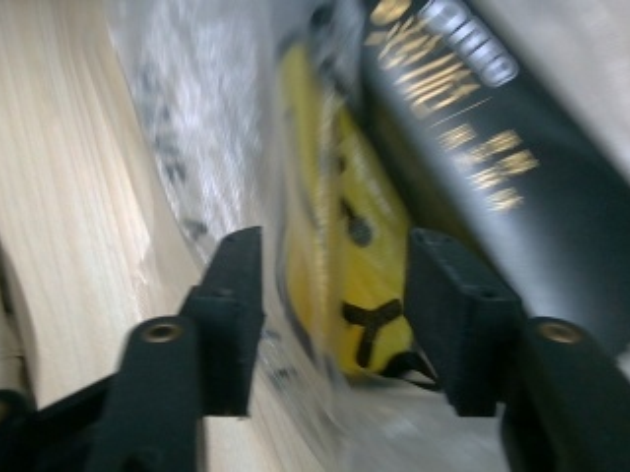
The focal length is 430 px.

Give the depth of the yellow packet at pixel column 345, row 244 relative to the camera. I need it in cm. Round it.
About 15 cm from the camera.
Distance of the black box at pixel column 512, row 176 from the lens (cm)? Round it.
Looks like 13 cm.
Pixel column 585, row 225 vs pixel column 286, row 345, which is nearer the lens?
That's pixel column 585, row 225.
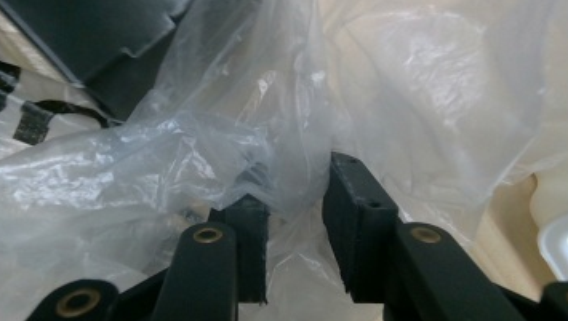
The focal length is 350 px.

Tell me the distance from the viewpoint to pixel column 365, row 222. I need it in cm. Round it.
I'd say 8 cm.
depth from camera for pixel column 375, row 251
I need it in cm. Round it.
That's 8 cm.
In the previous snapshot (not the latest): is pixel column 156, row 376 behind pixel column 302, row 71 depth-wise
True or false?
false
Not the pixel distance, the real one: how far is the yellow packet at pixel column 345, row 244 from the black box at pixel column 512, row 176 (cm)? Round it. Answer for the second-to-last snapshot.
~6 cm
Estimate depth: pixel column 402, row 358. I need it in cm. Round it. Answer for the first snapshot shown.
Roughly 13 cm from the viewpoint.
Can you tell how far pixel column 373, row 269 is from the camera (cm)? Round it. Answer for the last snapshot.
I'd estimate 8 cm.
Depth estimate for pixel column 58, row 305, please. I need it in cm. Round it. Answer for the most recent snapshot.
5 cm.
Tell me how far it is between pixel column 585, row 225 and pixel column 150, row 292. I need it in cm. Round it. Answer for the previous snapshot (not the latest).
16 cm
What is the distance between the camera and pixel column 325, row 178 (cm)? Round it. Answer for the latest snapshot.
The depth is 10 cm.
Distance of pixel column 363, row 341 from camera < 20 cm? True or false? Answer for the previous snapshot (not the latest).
true
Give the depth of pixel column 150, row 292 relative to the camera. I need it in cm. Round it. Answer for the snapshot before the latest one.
About 17 cm from the camera.
